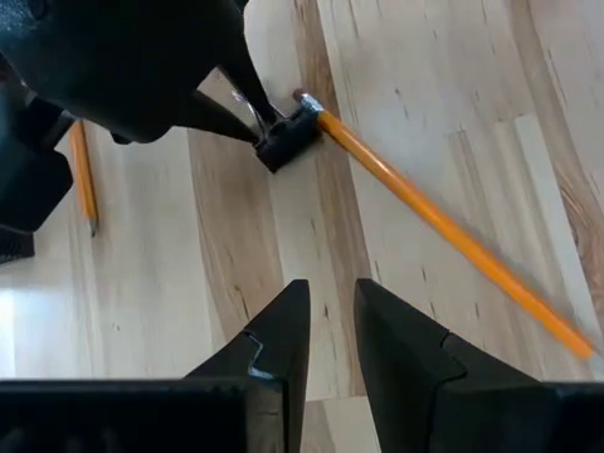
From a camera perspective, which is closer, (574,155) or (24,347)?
(574,155)

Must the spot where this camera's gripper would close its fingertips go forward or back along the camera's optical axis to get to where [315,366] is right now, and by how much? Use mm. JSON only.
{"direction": "forward", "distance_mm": 88}

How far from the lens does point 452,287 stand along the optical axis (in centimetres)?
18.6

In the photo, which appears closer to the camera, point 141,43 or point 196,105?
point 141,43

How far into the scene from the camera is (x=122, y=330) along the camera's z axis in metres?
0.229

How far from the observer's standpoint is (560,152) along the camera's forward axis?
182mm

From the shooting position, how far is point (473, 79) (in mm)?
196

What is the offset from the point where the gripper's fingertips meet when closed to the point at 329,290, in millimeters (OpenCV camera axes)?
(3, 11, 91)

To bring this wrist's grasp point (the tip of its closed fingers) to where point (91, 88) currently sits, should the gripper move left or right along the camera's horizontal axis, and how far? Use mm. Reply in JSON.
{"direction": "left", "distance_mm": 67}

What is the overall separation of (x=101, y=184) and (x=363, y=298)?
21.1 centimetres

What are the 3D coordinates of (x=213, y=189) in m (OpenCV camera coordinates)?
(-0.049, -0.021, 0.226)

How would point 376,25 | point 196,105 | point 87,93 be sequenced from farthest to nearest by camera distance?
point 376,25 > point 196,105 > point 87,93

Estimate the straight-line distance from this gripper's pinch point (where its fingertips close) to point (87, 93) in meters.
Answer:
0.088

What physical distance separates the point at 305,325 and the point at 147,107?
0.276 ft

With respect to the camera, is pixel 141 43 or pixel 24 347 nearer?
pixel 141 43

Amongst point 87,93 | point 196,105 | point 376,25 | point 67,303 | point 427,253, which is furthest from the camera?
point 67,303

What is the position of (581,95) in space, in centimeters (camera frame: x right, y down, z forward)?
(12.7, -5.9, 18.3)

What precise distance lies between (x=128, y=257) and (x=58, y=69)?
0.148 metres

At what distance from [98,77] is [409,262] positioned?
0.479 feet

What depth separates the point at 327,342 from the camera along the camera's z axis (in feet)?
0.647

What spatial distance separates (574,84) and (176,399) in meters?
0.216

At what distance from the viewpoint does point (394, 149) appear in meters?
0.202

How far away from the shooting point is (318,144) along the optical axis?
21.3 centimetres

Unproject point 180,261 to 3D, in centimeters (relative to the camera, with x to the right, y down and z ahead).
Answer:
(-6.7, 1.9, 22.5)

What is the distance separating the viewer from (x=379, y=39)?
0.212 metres

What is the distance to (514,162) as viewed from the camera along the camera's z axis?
186 mm

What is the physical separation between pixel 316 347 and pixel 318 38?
0.537 ft
